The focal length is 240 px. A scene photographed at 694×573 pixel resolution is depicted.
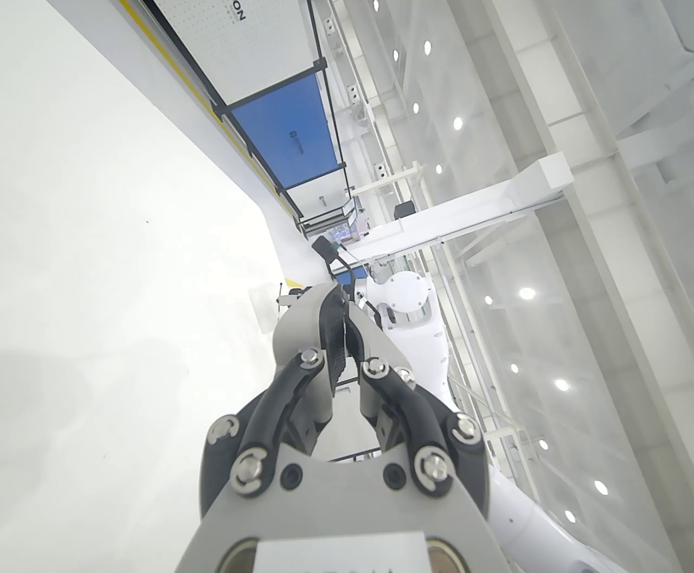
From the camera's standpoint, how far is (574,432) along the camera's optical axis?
313.0cm

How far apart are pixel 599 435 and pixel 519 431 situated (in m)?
1.44

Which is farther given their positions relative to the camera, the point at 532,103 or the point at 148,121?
the point at 532,103

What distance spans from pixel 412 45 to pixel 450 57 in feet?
2.87

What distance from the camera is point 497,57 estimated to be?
2841 millimetres

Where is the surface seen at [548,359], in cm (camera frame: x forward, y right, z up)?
(326.0, 283.1, -92.3)

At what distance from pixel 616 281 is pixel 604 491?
2764 millimetres

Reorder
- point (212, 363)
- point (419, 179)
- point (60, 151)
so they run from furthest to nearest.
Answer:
point (419, 179)
point (212, 363)
point (60, 151)

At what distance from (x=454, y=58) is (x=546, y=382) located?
4.66m

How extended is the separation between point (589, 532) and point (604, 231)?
161.76 inches

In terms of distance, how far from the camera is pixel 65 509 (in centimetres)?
14.6

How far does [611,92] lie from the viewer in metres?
2.07

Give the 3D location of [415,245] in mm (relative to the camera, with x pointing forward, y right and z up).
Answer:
(2926, 926, 550)

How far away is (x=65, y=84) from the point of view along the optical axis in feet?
0.73

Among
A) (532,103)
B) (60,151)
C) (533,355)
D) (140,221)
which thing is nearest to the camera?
(60,151)

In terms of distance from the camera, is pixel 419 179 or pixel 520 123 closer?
pixel 520 123

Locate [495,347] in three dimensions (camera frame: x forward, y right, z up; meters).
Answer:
(4.265, 2.762, -0.998)

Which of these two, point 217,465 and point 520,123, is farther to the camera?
point 520,123

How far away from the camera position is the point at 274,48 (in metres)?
1.58

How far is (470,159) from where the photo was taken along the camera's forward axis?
3535 millimetres

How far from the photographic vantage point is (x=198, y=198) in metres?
0.39

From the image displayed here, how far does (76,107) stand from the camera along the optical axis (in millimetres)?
227

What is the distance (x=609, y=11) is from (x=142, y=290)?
3.72m
